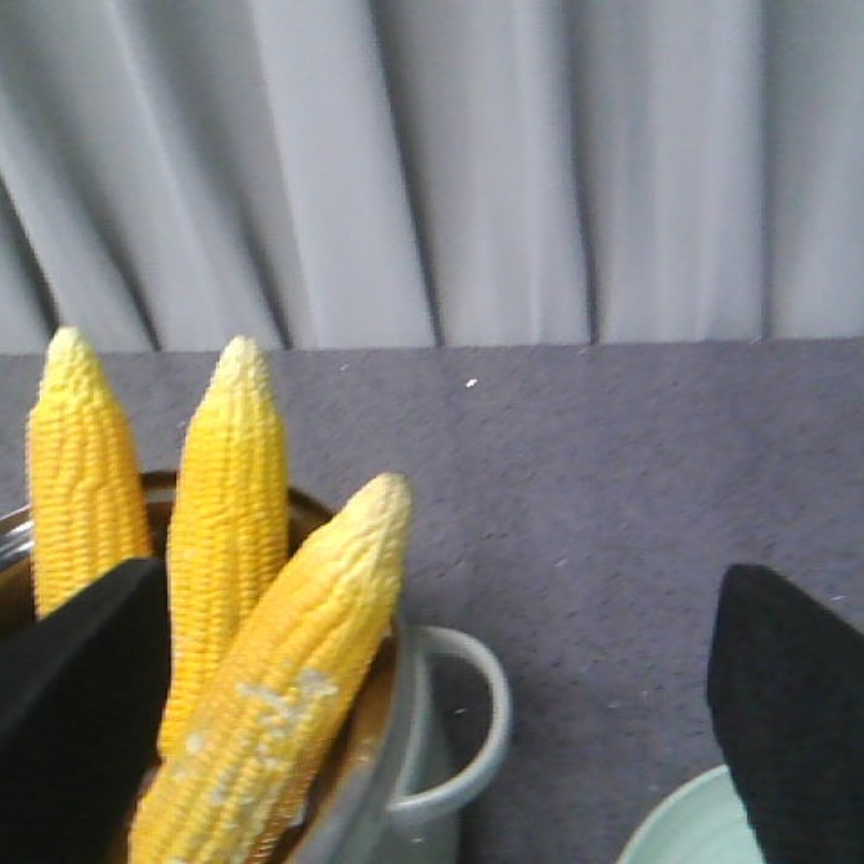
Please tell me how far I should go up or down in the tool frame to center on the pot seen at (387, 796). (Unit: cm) 15.1 down
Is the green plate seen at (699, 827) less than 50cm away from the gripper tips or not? Yes
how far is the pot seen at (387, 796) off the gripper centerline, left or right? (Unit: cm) 1.9 to the left
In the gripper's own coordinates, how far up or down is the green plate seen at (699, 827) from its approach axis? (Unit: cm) 22.6 down
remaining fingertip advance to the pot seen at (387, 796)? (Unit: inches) 4.9
